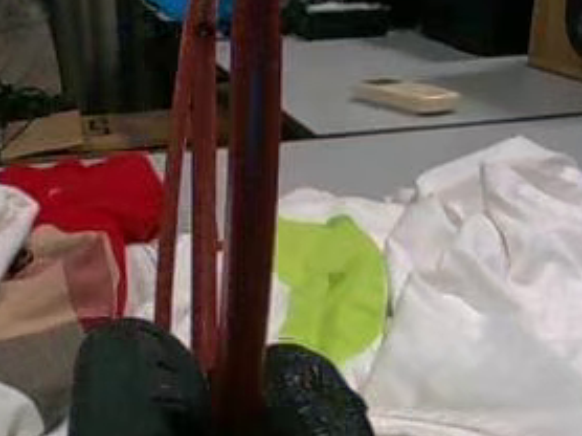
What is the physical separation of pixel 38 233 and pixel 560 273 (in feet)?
0.74

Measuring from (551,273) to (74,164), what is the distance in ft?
1.29

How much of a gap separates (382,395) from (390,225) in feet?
0.62

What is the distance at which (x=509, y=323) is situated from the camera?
352 millimetres

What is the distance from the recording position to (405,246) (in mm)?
418

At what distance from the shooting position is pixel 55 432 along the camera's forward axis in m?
0.23

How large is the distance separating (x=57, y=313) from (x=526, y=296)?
20.5 centimetres

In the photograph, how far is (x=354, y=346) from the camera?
34.5 centimetres

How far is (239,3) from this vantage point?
65 millimetres

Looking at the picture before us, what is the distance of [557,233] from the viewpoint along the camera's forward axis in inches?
16.43

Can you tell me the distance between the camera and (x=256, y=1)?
0.06m

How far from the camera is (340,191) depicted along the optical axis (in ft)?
2.12

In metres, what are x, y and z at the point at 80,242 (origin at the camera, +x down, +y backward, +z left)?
(0.008, -0.293, 0.074)

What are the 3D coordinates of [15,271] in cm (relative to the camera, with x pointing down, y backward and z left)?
(1.9, -29.4, 9.9)

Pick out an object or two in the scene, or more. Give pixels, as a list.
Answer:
- hanger (248, 118)
